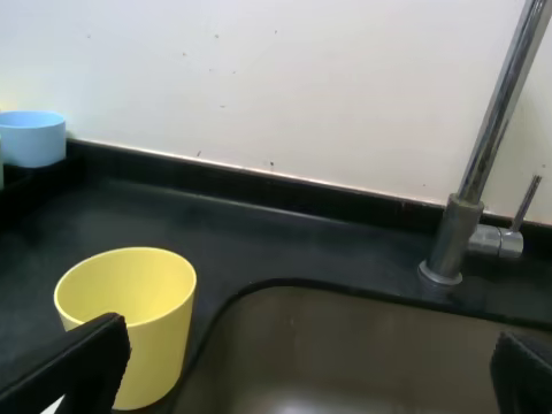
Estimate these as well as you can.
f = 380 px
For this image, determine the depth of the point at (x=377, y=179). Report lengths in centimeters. 47.4 cm.
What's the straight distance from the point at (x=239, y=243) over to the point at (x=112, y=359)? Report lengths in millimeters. 330 mm.
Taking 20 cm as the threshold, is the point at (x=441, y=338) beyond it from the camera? Yes.
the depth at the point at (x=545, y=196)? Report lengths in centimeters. 44.4 cm.
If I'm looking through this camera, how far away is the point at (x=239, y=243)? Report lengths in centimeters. 42.2 cm.
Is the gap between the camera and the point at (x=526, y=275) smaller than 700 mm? Yes.
